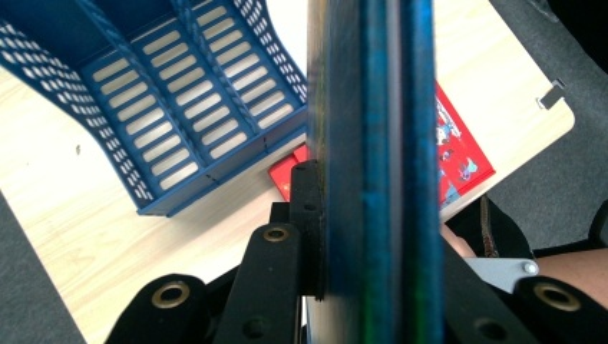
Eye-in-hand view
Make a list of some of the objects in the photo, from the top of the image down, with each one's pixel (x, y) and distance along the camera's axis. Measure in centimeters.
blue plastic basket: [181, 98], 46.2 cm
red book: [462, 164], 44.6 cm

